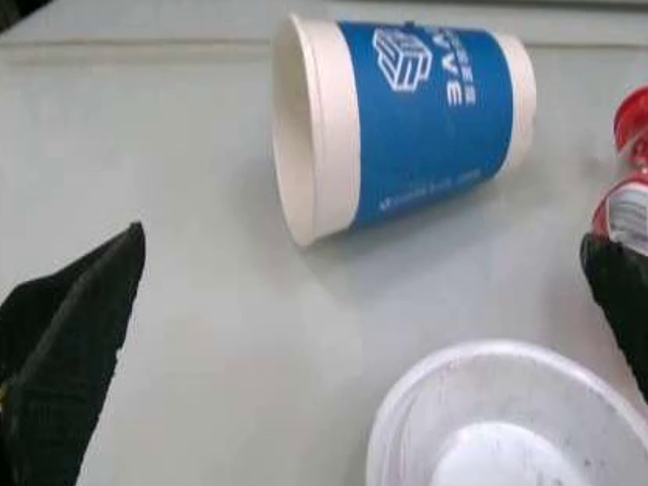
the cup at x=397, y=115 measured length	13.1 cm
